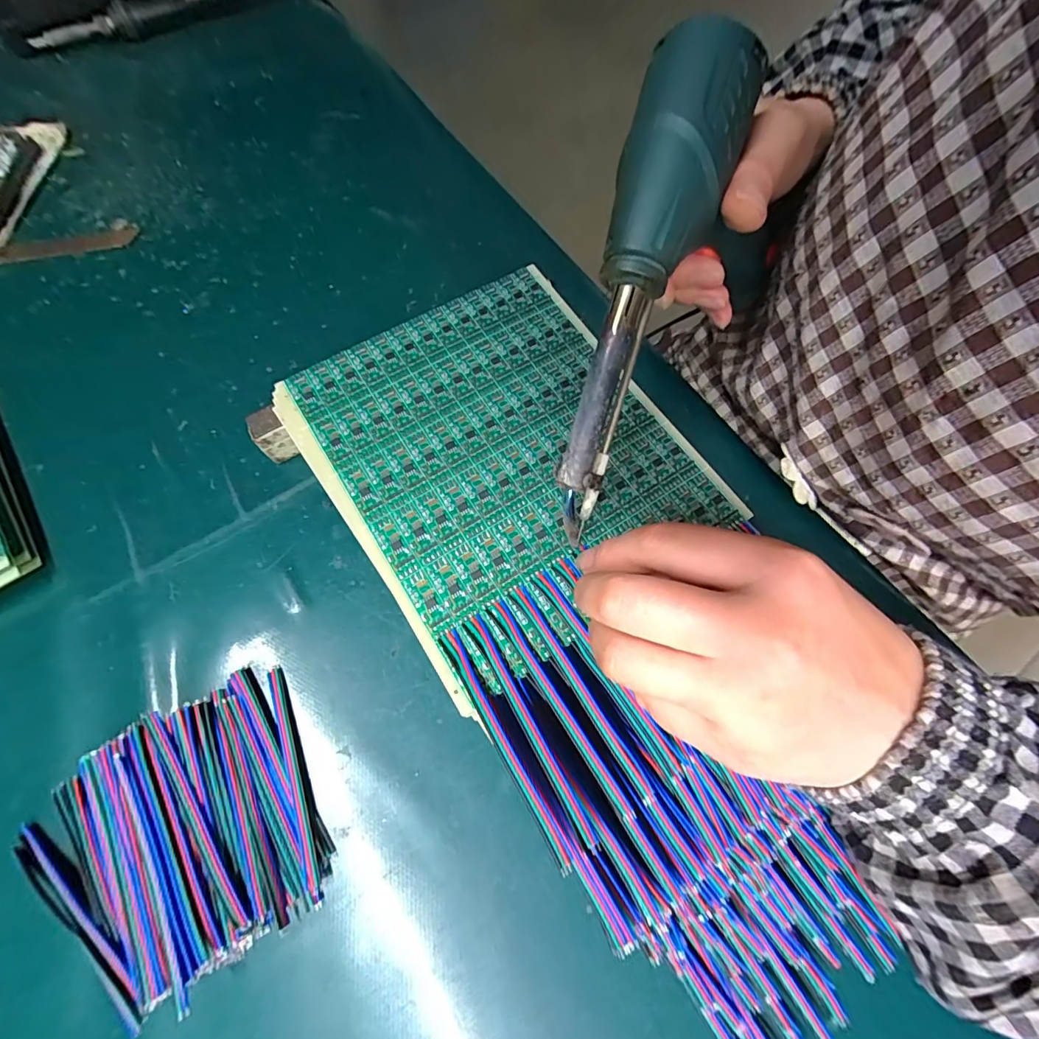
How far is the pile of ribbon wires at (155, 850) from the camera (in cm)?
19.6
